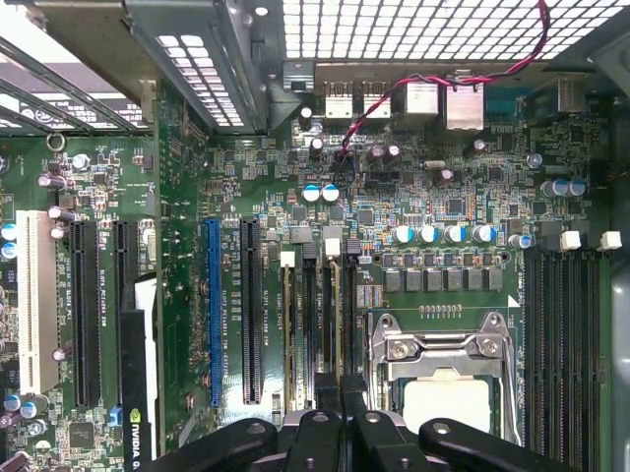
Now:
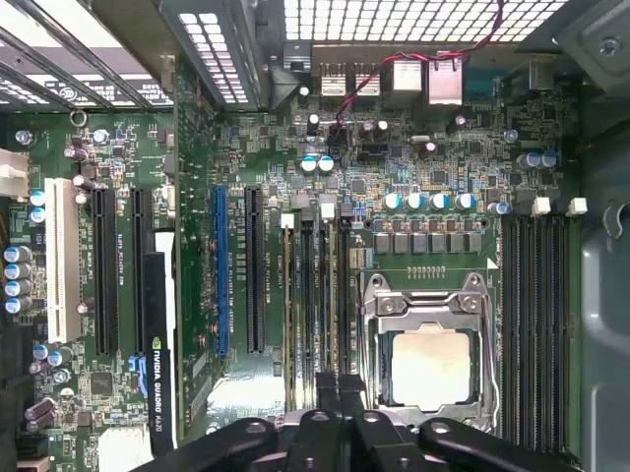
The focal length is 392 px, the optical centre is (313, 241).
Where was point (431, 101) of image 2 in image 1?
[449, 126]
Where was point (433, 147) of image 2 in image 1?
[450, 174]
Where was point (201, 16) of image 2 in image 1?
[183, 38]
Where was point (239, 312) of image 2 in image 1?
[234, 356]
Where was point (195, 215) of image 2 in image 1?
[181, 261]
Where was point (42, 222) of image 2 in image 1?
[14, 259]
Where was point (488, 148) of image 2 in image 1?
[509, 175]
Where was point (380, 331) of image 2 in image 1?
[390, 378]
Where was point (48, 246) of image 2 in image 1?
[20, 285]
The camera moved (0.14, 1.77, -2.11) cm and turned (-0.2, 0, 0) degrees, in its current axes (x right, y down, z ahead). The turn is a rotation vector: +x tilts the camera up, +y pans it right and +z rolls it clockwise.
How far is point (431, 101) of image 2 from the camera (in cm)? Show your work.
Match in image 1: (449, 126)
Lens distortion: small
Without the rotation = (449, 126) rotated by (0.2, 0, 0) degrees = (449, 125)
Disparity in y = 125 − 101 = 24 px
Pixels from centre = 125 − 241 = -116 px
Depth = (focal length × move down − pixels from centre × move ahead) / disparity = (392 × 1.77 − (-116) × (-2.11)) / 24 = (693.84 − 244.76) / 24 = 449.08 / 24 = 18.7 cm
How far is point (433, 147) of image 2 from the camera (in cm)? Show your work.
Match in image 1: (450, 174)
Lens distortion: small
Without the rotation = (450, 174) rotated by (0.2, 0, 0) degrees = (450, 173)
Disparity in y = 173 − 147 = 26 px
Pixels from centre = 173 − 241 = -68 px
Depth = (focal length × move down − pixels from centre × move ahead) / disparity = (392 × 1.77 − (-68) × (-2.11)) / 26 = (693.84 − 143.48) / 26 = 550.36 / 26 = 21.2 cm
